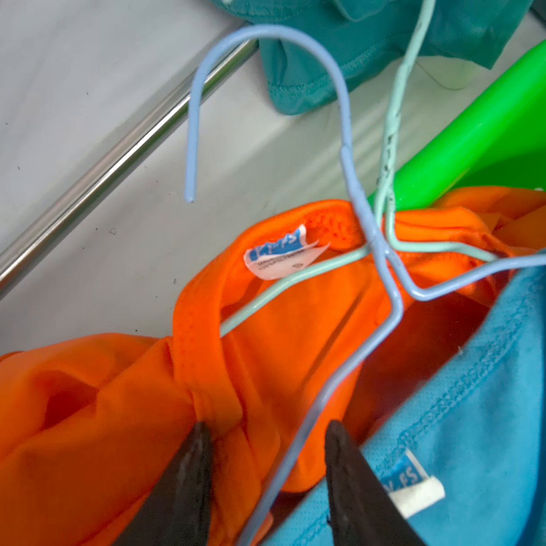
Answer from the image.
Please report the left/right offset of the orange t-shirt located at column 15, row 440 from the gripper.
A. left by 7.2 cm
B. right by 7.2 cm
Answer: A
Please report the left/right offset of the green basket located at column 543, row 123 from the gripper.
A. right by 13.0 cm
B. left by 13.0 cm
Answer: A
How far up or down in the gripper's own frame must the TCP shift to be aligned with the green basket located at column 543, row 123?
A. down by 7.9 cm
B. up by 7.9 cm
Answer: B
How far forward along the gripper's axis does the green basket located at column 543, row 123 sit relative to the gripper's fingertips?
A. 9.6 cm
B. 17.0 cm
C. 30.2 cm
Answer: A
